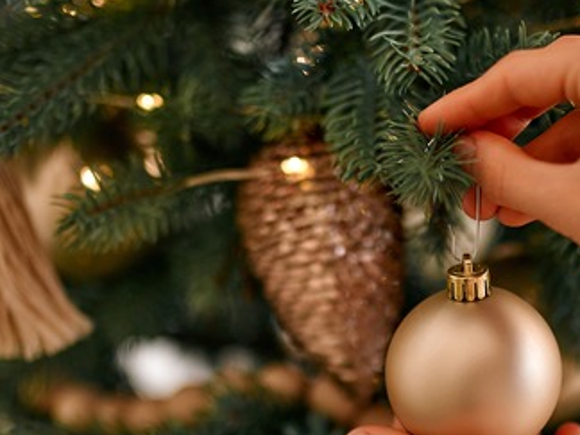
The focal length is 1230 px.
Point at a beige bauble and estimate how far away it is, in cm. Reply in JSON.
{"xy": [473, 371], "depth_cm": 39.5}
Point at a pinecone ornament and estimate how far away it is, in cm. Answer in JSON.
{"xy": [324, 260], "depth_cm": 45.7}
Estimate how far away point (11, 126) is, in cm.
44.7
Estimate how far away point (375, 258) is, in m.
0.464
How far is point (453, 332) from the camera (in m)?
0.398
